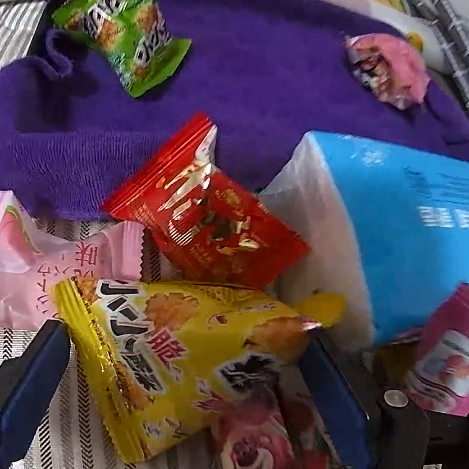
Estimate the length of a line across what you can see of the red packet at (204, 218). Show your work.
Physical size ~ 6.8 cm
Endpoints: (150, 158), (266, 286)
Apparent size = sqrt((266 - 150)**2 + (286 - 158)**2) = 173 px
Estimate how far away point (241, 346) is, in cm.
8.8
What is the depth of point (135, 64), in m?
0.176
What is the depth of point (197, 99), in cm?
19.9
